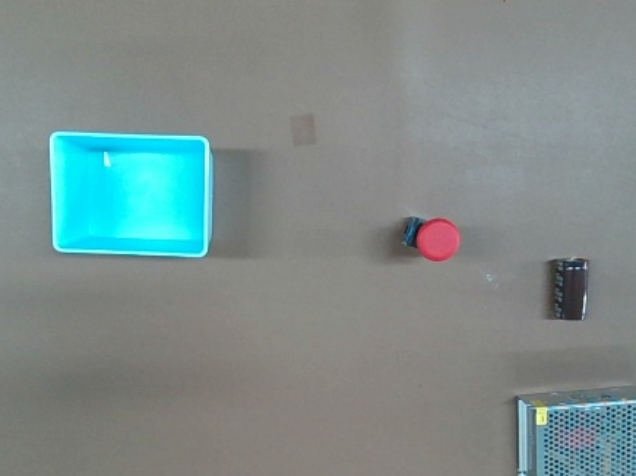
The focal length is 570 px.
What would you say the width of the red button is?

I'd put it at 0.039 meters.

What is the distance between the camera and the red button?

Estimated at 0.508 meters.

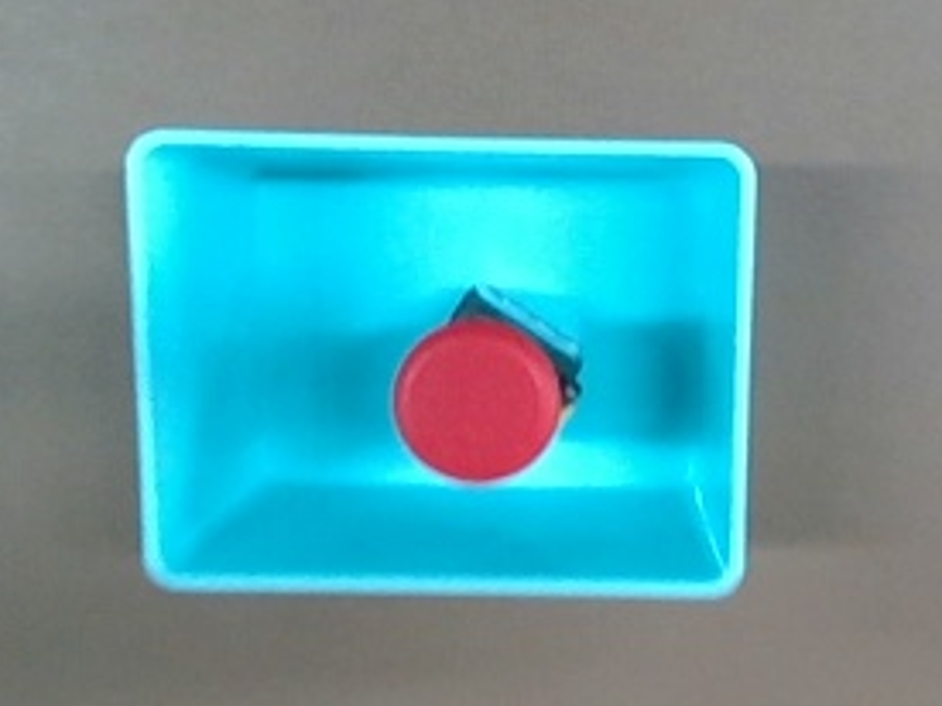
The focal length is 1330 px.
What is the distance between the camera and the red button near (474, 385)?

Estimated at 0.302 meters.

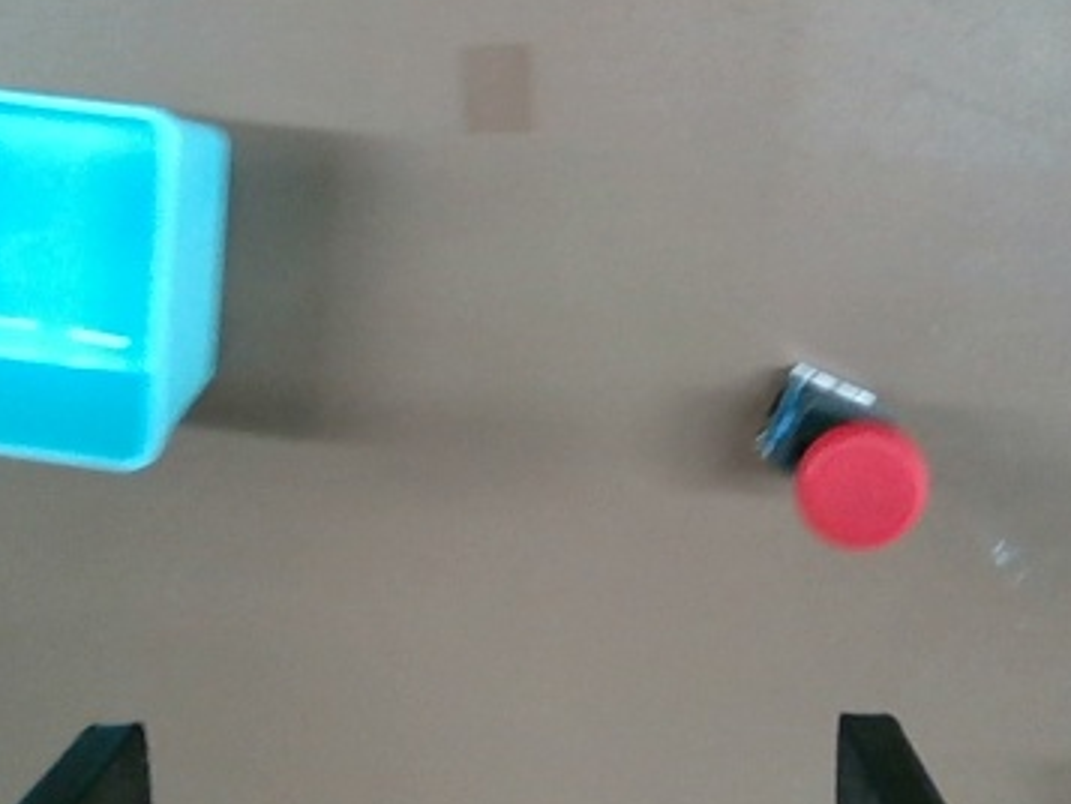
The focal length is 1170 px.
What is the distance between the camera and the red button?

Estimated at 0.339 meters.

